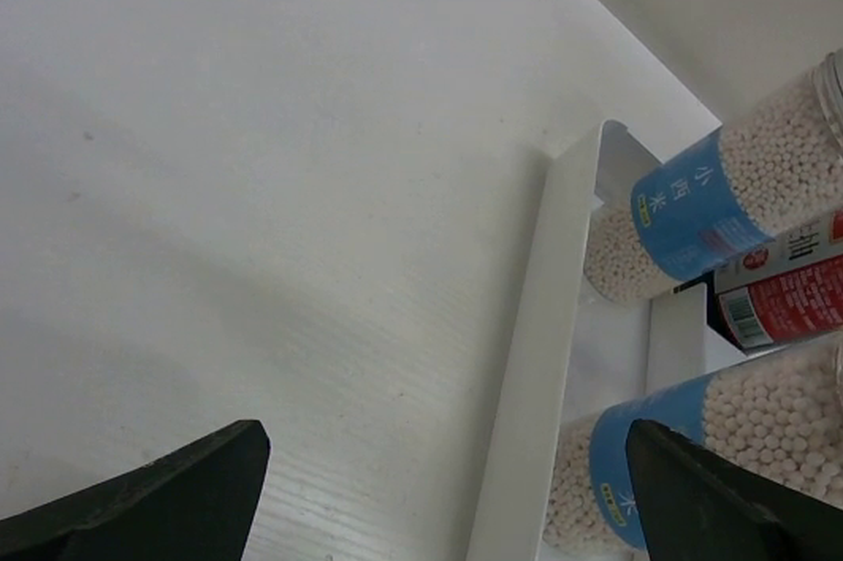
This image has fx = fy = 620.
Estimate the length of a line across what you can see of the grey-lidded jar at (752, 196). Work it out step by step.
Real size ≈ 5.5 cm
Edge pixels: (715, 130), (775, 237)
Size in the image = √((775 - 715)² + (237 - 130)²) = 123 px
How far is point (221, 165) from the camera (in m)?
0.231
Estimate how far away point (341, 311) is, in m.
0.241
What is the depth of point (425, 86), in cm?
31.3
